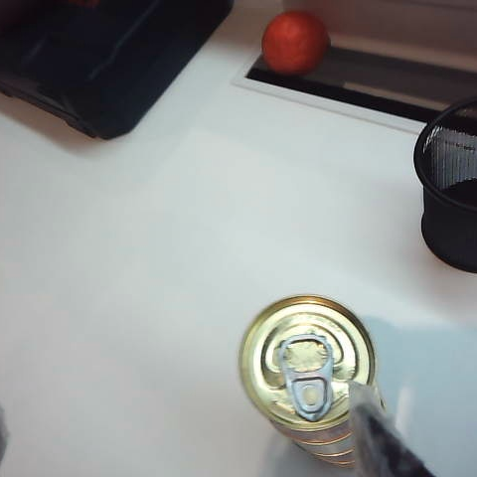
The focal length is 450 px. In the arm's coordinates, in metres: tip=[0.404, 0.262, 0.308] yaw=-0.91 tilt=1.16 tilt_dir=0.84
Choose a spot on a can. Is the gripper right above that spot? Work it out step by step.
Can: at (305, 347)
Where the gripper would land: below the picture
Offset right in the picture ≈ 0.010 m
Offset up in the picture ≈ 0.044 m
Picture right, in the arm's axes = (cos(yaw), sin(yaw)) = (cos(-0.91), sin(-0.91)) = (0.614, -0.790)
Picture up, in the arm's axes = (-sin(yaw), cos(yaw)) = (0.790, 0.614)
Move = offset right · picture right + offset up · picture up = 0.010 · (0.614, -0.790) + 0.044 · (0.790, 0.614) = (0.041, 0.019) m
New position = tip + move = (0.404, 0.262) + (0.041, 0.019) = (0.445, 0.281) m
Length of the move = √(0.041² + 0.019²) = 0.045 m
Lined up (within 0.02 m)? 0.045 ≥ 0.02, so no
